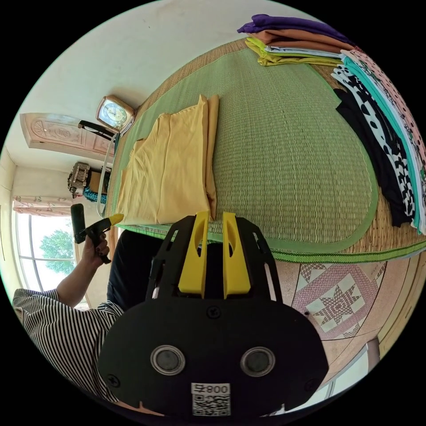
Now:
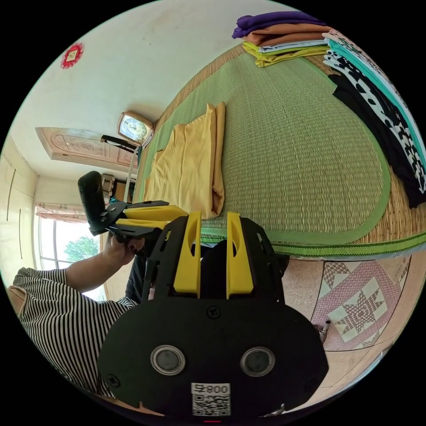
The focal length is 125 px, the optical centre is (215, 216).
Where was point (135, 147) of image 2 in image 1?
[113, 134]
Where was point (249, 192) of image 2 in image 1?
[242, 198]
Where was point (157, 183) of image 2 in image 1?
[135, 175]
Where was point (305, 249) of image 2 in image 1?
[296, 256]
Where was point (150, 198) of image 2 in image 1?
[127, 191]
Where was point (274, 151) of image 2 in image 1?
[271, 158]
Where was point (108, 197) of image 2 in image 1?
[82, 187]
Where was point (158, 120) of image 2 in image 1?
[140, 106]
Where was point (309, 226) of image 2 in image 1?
[301, 235]
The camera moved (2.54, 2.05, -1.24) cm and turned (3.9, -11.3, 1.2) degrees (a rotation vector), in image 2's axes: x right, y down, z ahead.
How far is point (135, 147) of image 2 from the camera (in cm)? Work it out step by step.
In image 1: (113, 134)
Lens distortion: too large to triangulate
Depth by eye: about 118.6 cm
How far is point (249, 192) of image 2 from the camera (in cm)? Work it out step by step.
In image 1: (242, 198)
Lens distortion: small
With the camera's turn undone = (242, 198) rotated by (-3.9, 11.3, -1.2) degrees = (269, 205)
Shift in x = 269 - 249 = 20 px
Pixels from centre = 269 - 215 = 54 px
Depth = (focal length * move right - pixels from centre * move ahead) / shift = (125 * 2.54 - 54 * (-1.24)) / 20 = (317.5 - (-66.96)) / 20 = 384.46 / 20 = 19.2 cm
